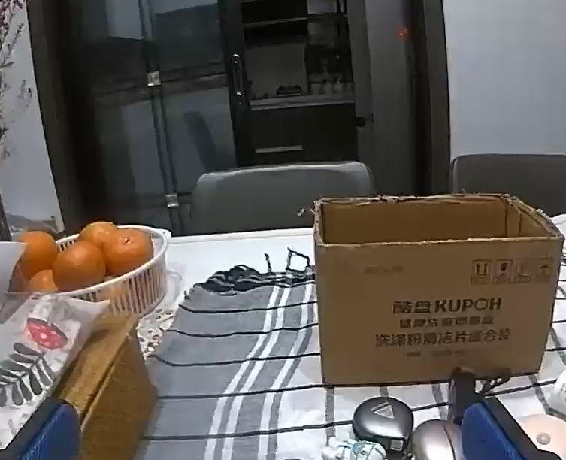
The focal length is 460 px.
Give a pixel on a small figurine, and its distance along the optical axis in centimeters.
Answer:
[355, 455], 32.4 centimeters

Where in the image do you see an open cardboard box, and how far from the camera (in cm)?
(434, 298), 38.3 cm

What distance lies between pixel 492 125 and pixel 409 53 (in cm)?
43.5

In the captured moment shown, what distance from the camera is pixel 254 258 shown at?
758mm

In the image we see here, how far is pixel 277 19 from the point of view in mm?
3430

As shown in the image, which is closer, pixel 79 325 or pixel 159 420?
pixel 79 325

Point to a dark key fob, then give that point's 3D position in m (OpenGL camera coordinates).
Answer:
[382, 422], at (0.082, -0.156, -0.349)

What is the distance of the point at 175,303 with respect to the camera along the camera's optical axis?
2.108 ft

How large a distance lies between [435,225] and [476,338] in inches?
6.15

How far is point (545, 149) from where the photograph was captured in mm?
1577

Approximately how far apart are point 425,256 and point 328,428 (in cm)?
17.3

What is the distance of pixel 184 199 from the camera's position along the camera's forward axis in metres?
1.860

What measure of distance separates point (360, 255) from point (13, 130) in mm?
1795

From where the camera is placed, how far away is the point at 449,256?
14.49 inches

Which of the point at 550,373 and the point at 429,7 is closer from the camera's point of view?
the point at 550,373

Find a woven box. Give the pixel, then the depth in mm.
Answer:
(96, 437), 298 mm

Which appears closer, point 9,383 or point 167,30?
point 9,383

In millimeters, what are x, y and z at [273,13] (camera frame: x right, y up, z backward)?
(-62, 1729, -3409)

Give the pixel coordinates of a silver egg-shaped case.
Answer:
[440, 452]

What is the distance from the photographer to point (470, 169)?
90.1 centimetres

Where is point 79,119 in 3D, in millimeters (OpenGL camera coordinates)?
(-844, 474, -1766)

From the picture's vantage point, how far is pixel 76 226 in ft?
5.916
